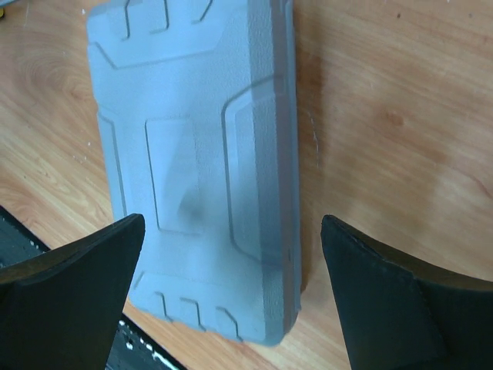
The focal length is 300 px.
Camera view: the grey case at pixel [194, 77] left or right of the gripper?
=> Left for the grey case at pixel [194, 77].
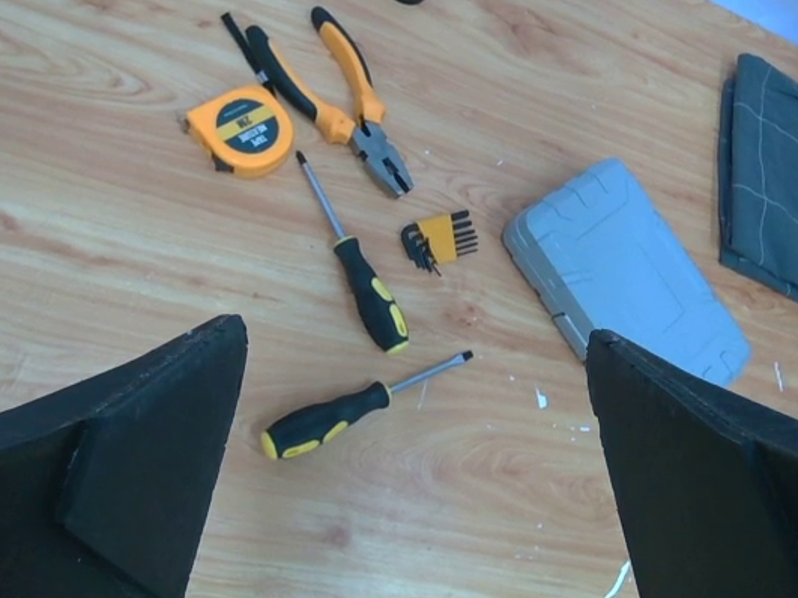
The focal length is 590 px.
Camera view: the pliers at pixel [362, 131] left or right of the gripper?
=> Left for the pliers at pixel [362, 131].
